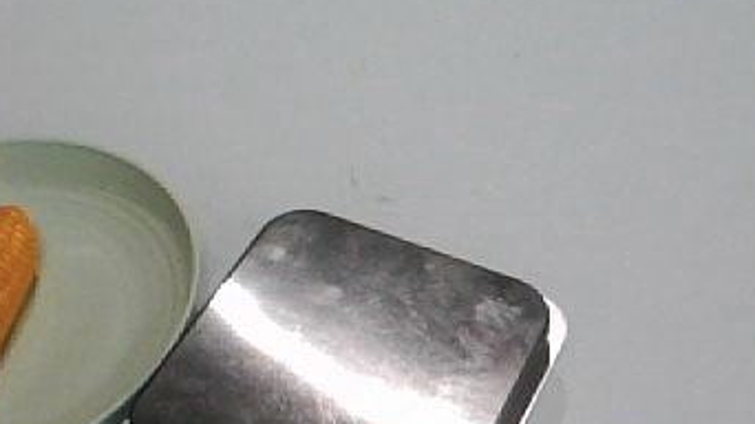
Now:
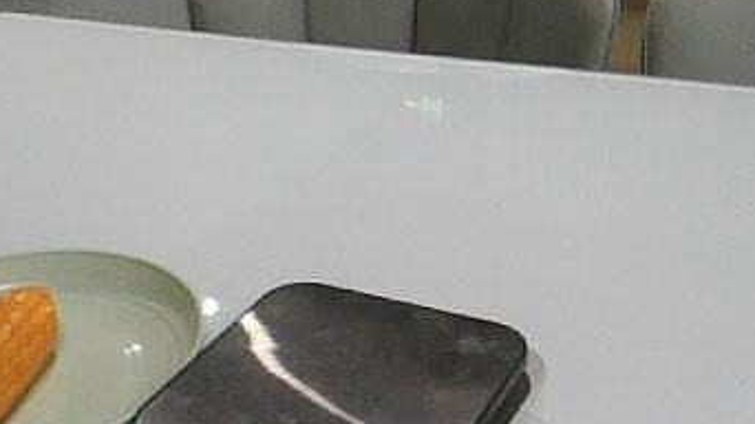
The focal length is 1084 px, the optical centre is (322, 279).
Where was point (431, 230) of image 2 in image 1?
[439, 87]
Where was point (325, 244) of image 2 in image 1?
[321, 106]
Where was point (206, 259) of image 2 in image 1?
[190, 127]
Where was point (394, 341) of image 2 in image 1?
[404, 302]
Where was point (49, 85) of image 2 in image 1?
out of view
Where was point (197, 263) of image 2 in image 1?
[181, 133]
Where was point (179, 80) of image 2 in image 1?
out of view
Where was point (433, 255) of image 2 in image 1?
[441, 126]
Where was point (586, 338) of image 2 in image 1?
[605, 257]
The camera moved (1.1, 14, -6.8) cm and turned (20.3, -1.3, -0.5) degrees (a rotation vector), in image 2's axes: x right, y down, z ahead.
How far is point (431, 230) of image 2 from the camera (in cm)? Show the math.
Match in image 1: (439, 87)
Lens distortion: small
Corrected for the turn = (439, 87) rotated by (-20.3, 1.3, 0.5) degrees = (464, 476)
Shift in y = 476 - 230 = 246 px
Pixels from centre = 476 - 279 = 197 px
Depth = (focal length * move down - pixels from centre * move ahead) / shift = (1084 * 14 - 197 * (-6.8)) / 246 = (15176 - (-1339.6)) / 246 = 16515.6 / 246 = 67.1 cm
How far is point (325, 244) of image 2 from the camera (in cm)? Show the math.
Match in image 1: (321, 106)
Lens distortion: small
Corrected for the turn = (321, 106) rotated by (-20.3, 1.3, 0.5) degrees = (346, 494)
Shift in y = 494 - 244 = 250 px
Pixels from centre = 494 - 279 = 215 px
Depth = (focal length * move down - pixels from centre * move ahead) / shift = (1084 * 14 - 215 * (-6.8)) / 250 = (15176 - (-1462)) / 250 = 16638 / 250 = 66.6 cm
